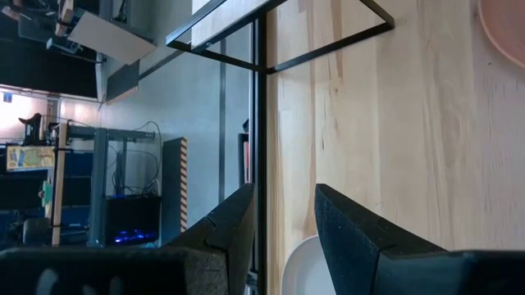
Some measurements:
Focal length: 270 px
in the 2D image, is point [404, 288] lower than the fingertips yes
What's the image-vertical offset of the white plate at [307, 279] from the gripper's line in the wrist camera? down: 240 mm
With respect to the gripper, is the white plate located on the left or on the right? right
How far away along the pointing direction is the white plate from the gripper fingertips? 187 mm
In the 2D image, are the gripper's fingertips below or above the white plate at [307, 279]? above
